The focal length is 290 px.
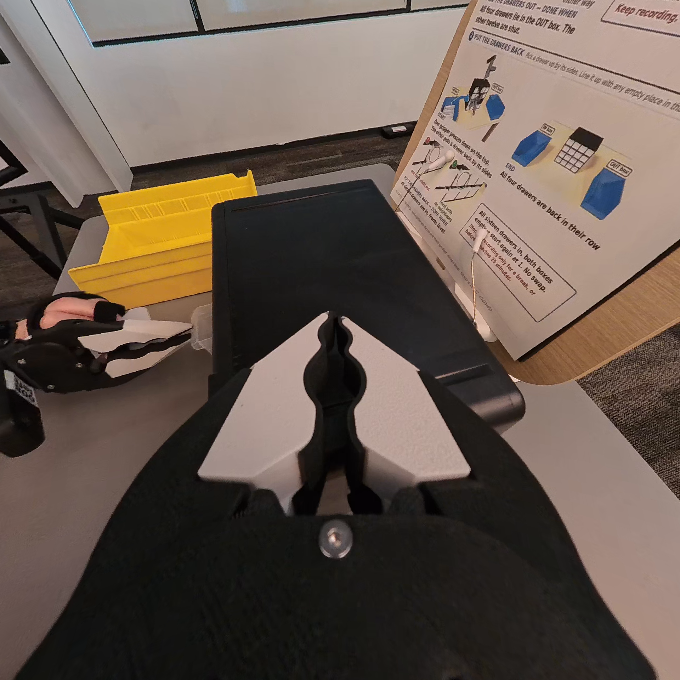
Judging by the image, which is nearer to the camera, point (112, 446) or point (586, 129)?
point (586, 129)

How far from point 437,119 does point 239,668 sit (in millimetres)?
430

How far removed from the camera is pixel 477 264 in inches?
10.89

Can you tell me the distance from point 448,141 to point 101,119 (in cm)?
298.3

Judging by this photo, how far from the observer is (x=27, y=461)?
0.35 m

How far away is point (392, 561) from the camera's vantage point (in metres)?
0.05

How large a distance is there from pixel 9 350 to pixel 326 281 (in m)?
0.32

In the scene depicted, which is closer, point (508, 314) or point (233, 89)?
point (508, 314)

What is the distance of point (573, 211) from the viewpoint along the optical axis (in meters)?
0.20

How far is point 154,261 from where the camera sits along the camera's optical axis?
428 mm

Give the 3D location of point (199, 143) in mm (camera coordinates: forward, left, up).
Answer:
(2391, 1174, 1649)

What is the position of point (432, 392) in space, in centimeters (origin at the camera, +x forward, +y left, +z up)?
(8.6, -2.8, -1.6)

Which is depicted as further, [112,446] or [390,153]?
[390,153]

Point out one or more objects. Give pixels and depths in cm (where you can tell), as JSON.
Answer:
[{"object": "cabinet", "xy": [312, 250], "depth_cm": 22.3}, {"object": "yellow bin", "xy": [158, 250]}, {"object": "grey table", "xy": [92, 460], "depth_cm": 34.7}, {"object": "drawer", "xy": [202, 327], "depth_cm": 36.4}, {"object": "printed instruction board", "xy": [551, 147], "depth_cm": 21.5}]

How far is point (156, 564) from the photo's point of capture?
4.7 cm

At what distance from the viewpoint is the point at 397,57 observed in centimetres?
235.1

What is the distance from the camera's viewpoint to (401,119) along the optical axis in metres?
2.70

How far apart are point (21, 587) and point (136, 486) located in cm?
40.3
